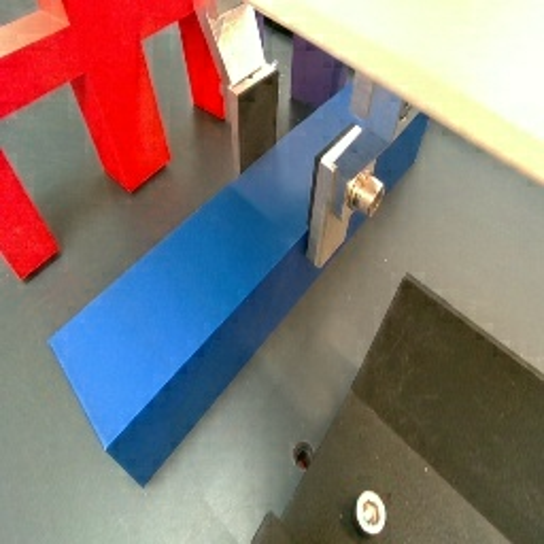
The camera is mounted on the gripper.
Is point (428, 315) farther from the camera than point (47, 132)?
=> No
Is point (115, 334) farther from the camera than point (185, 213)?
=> No
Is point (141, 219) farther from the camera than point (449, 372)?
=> Yes
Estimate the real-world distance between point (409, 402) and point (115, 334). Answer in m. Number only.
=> 0.108
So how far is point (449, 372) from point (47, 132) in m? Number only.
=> 0.250
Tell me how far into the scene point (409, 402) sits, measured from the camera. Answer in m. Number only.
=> 0.119
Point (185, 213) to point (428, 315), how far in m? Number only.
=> 0.127
